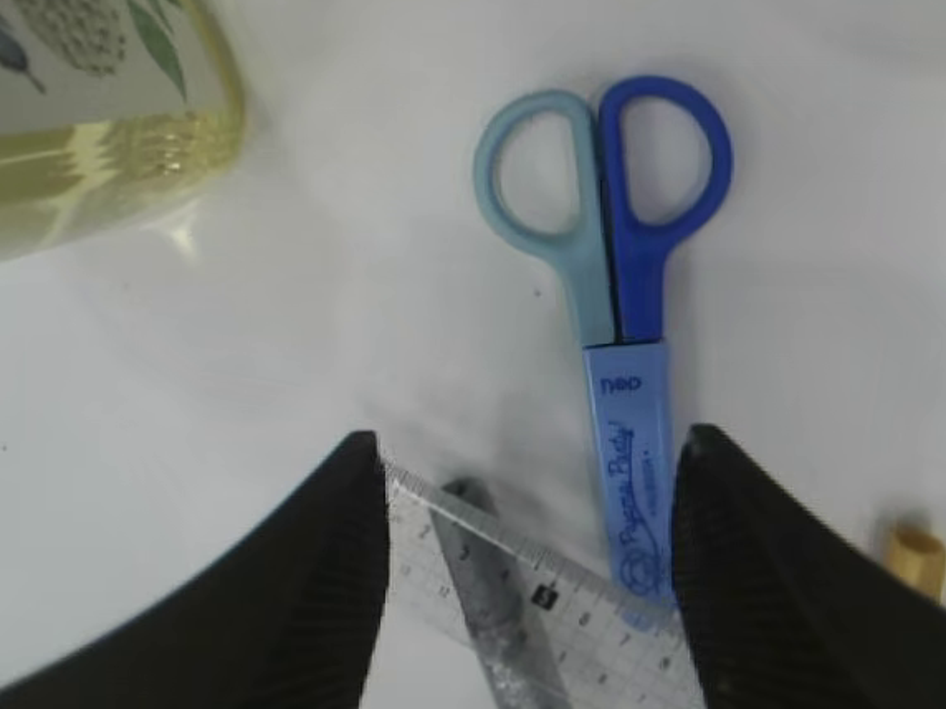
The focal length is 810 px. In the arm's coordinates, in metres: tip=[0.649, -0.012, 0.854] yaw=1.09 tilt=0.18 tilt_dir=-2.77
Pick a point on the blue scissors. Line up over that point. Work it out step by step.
Blue scissors: at (614, 290)
Going straight down, the gripper lands at: (558, 312)
Offset right in the image ≈ 0.012 m
Offset up in the image ≈ 0.006 m
Image right, in the arm's axes = (cos(yaw), sin(yaw)) = (cos(1.09), sin(1.09)) = (0.462, 0.887)
Image up, in the arm's axes = (-sin(yaw), cos(yaw)) = (-0.887, 0.462)
Move = offset right × image right + offset up × image up = 0.012 × (0.462, 0.887) + 0.006 × (-0.887, 0.462) = (0.000, 0.013) m
Goal = tip + move = (0.649, -0.012) + (0.000, 0.013) = (0.649, 0.001) m
Distance to move = √(0.000² + 0.013²) = 0.013 m
Already lined up (within 0.02 m)? 0.013 < 0.02, so yes
